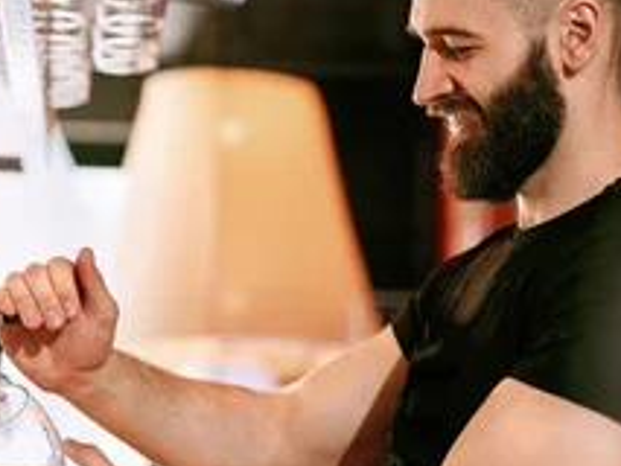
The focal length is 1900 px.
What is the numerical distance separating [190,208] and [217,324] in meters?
0.20

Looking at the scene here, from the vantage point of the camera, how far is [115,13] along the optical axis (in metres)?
2.20

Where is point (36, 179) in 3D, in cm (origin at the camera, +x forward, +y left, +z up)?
(377, 54, 11)

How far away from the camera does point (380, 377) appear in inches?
86.7

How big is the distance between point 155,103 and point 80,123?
1.54 feet

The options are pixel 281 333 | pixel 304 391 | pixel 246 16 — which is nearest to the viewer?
pixel 304 391

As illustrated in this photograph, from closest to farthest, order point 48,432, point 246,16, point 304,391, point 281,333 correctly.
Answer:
point 48,432 < point 304,391 < point 281,333 < point 246,16

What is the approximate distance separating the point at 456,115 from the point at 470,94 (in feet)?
0.10

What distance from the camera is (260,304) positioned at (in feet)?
10.00

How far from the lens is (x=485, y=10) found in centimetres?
193

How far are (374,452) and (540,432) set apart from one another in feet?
2.05

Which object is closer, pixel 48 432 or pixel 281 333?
pixel 48 432

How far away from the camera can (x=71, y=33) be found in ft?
7.38

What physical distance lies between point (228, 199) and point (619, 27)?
118 centimetres

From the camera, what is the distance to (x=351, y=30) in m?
3.93

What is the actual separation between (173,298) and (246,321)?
15 centimetres

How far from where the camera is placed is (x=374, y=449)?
2240 mm

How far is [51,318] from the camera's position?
201cm

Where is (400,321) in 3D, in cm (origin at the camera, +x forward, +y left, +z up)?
(214, -10, -10)

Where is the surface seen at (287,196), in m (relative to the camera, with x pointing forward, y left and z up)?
(3.08, 0.04, 0.06)

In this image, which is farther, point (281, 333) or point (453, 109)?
point (281, 333)

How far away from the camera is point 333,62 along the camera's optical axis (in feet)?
12.9

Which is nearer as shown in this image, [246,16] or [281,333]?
[281,333]
